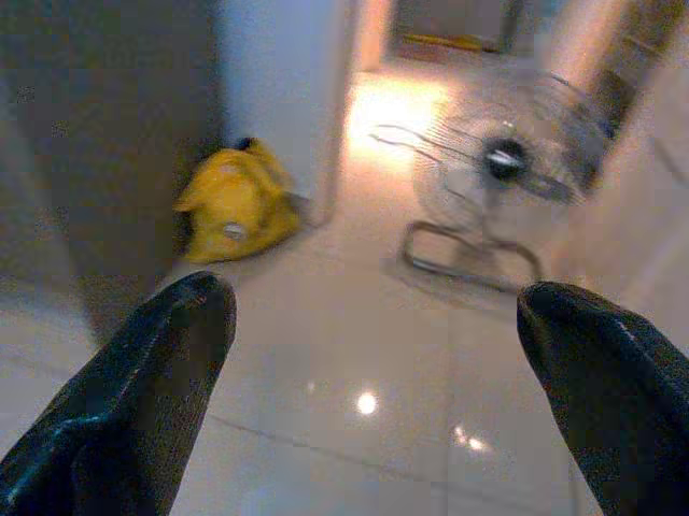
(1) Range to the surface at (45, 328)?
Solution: 916 mm
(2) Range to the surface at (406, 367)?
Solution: 953 mm
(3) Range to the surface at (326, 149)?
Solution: 1155 mm
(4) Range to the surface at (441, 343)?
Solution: 1008 mm
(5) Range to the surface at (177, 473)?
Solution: 79 mm
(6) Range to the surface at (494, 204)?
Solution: 1115 mm
